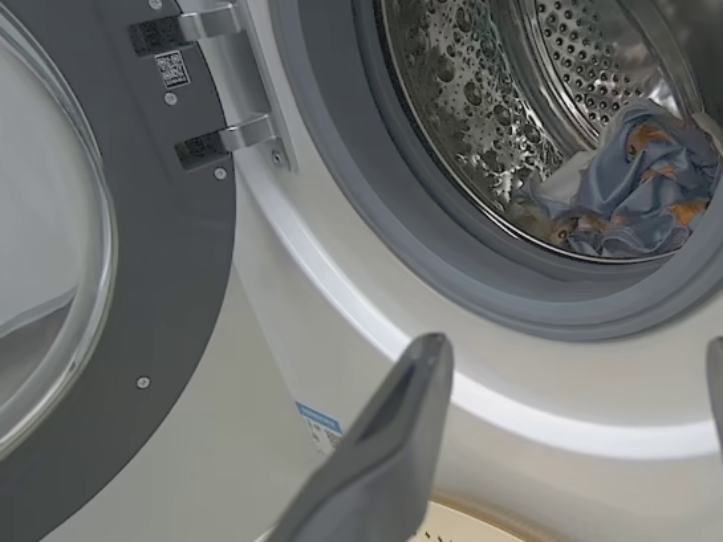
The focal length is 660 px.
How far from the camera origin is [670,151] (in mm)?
429

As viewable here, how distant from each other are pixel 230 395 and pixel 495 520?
47.0 cm

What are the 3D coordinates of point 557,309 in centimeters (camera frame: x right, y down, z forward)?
(11.2, 2.3, 36.9)

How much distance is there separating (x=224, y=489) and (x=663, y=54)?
0.633m

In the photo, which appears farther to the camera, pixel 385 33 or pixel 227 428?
pixel 227 428

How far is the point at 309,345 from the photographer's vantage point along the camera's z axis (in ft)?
1.803

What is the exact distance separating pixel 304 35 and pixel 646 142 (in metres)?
0.236

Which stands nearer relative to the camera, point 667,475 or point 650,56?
point 667,475

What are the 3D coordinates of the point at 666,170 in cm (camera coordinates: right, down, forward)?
(21.1, -7.3, 42.8)

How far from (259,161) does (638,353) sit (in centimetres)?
28.2

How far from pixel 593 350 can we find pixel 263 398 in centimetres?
55.1

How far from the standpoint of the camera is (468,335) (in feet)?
1.449

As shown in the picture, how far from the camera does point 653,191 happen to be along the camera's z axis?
1.408ft

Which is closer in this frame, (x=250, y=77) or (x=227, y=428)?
(x=250, y=77)

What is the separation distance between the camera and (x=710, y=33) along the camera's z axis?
0.525m

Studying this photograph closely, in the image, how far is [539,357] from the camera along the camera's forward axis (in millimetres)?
405

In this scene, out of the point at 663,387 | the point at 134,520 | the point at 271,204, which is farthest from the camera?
the point at 134,520

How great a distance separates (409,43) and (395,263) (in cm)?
21.3

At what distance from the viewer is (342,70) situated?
42.8 cm

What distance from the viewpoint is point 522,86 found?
0.644 metres

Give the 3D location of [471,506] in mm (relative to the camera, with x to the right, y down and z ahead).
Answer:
(79, 177, 480)

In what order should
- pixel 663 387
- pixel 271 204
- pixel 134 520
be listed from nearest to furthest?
pixel 663 387 < pixel 271 204 < pixel 134 520

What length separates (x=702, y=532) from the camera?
1.142 feet
